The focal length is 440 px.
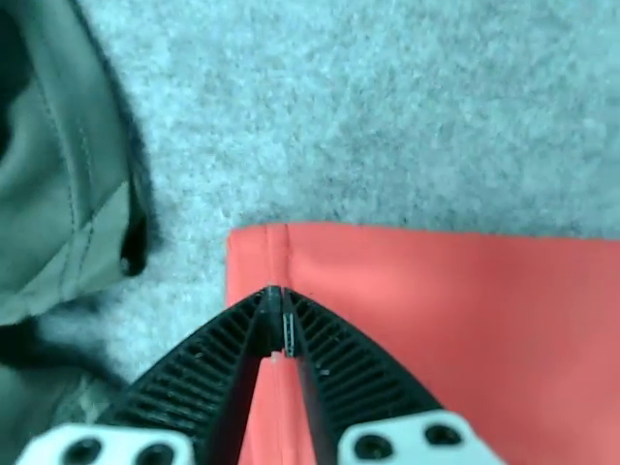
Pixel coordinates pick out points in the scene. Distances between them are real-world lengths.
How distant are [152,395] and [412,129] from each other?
11.1 centimetres

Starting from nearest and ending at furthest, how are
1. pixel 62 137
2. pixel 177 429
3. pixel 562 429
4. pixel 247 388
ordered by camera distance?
pixel 177 429
pixel 247 388
pixel 62 137
pixel 562 429

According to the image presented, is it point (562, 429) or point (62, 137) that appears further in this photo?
point (562, 429)

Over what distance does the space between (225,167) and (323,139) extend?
35 millimetres

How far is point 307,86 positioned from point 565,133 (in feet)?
0.285

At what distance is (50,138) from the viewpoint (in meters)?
0.134

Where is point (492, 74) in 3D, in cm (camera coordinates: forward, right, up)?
(14.1, 6.2, 4.9)

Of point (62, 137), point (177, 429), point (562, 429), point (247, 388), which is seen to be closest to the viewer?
point (177, 429)

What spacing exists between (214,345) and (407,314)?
3.16 inches

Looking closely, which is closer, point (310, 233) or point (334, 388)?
point (334, 388)

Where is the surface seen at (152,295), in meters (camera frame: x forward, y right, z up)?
(0.164, -0.054, -0.025)

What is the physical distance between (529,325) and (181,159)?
0.442 feet

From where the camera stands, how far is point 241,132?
14.8cm

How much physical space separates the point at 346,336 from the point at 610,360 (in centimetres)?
11.6

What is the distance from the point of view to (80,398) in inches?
6.42

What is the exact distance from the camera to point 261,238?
15.3 centimetres

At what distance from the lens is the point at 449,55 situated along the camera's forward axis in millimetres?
140

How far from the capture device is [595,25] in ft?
0.447

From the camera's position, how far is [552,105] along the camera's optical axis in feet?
0.472

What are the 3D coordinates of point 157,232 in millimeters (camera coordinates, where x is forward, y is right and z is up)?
(157, -50, -2)

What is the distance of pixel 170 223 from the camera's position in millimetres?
157

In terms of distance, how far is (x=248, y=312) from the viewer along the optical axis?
4.76 inches

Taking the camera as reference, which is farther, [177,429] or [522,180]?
[522,180]
